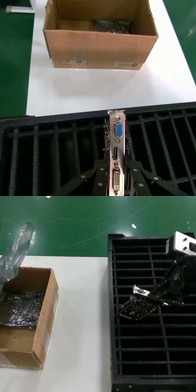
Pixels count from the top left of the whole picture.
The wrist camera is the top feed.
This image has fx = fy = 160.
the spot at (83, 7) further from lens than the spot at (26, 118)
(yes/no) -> yes
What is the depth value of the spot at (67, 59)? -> about 50.2 cm
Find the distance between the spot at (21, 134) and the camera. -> about 33.1 cm
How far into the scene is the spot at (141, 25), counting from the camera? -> about 54.8 cm
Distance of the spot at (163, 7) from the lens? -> about 74.2 cm
